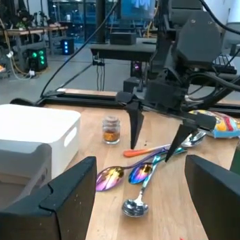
[request] Is the small orange-filled jar at 112,129 positioned less than 11 inches from the arm's fingertips?
[A] No [B] Yes
[reply] [A]
